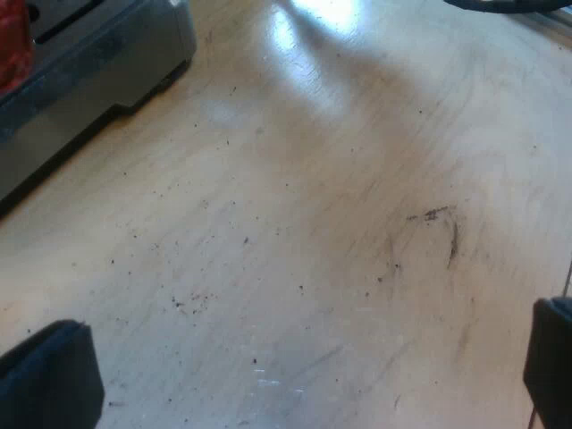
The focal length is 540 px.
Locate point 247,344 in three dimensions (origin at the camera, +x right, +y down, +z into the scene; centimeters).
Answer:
(-2.2, 5.6, 26.0)

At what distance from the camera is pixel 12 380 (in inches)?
3.53

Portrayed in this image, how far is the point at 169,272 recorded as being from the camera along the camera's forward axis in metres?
0.273

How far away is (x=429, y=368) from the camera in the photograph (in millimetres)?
273

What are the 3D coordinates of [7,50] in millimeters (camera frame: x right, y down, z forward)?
(-124, -77, 237)

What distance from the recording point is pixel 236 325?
0.265 meters

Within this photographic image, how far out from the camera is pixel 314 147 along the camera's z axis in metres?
0.344

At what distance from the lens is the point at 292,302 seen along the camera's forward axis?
0.278 m

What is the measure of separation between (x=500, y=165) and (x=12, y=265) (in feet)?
0.984

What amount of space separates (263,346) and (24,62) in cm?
17.2

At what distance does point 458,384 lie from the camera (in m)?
0.271

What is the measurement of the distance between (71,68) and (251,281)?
0.453 ft

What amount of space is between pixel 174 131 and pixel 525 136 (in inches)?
9.66

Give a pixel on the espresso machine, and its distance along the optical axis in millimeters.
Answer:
(90, 80), 279 millimeters

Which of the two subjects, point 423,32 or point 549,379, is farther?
point 423,32

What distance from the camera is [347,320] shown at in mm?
279

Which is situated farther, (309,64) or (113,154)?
(309,64)

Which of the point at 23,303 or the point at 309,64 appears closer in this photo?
the point at 23,303

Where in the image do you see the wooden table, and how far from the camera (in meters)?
(340, 222), 0.314 meters
